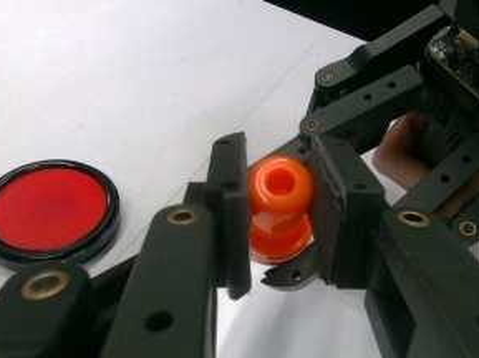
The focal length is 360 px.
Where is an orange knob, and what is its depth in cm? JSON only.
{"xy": [279, 178], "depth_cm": 10.5}
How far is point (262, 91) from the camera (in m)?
0.324
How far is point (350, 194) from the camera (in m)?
0.080
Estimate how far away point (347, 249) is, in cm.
8.5
